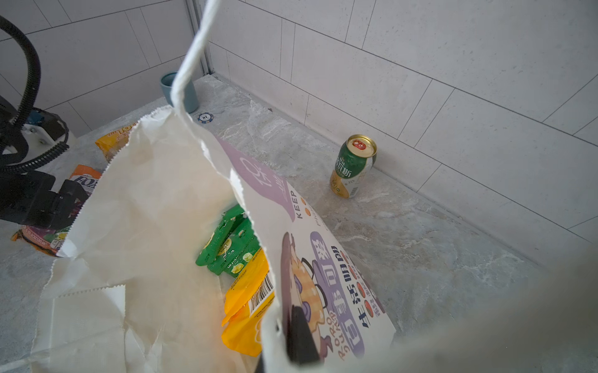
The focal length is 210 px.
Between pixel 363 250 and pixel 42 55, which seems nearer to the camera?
pixel 363 250

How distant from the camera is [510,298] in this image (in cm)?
36.3

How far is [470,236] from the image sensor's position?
1.387 ft

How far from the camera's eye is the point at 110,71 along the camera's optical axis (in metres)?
0.538

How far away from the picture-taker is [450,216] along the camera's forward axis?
0.446 meters

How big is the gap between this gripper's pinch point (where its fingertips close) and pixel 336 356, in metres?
0.065

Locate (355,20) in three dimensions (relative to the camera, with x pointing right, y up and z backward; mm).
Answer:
(120, 302, -375)

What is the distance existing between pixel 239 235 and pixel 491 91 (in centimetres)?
43.5

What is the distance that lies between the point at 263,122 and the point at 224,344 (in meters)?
0.476

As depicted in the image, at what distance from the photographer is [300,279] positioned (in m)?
0.137

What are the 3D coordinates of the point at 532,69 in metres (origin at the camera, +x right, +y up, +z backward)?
(0.327, 0.166, -0.283)

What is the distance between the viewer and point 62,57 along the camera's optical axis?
0.465 meters

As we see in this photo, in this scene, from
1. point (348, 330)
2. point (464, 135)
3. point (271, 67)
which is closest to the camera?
point (348, 330)

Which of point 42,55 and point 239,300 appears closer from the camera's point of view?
point 239,300

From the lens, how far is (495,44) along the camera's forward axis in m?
0.290

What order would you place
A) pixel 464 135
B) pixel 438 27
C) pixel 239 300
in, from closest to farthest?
pixel 239 300 < pixel 438 27 < pixel 464 135

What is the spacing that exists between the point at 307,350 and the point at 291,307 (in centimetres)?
2.3

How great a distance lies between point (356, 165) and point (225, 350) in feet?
1.078

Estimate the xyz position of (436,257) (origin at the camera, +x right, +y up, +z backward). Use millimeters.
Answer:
(279, -100, -394)

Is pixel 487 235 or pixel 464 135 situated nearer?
pixel 464 135

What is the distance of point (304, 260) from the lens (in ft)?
0.504

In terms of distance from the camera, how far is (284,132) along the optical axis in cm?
55.3

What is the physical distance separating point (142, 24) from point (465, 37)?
0.702m

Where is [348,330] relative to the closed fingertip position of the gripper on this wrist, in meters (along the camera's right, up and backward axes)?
(0.046, -0.040, -0.062)

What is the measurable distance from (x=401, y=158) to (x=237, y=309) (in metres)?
0.439

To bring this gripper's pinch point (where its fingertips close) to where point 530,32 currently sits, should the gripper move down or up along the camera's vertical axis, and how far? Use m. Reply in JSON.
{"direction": "up", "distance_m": 0.250}

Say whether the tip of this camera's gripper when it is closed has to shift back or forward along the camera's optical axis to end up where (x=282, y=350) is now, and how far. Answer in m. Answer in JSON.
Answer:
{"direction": "back", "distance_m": 0.025}
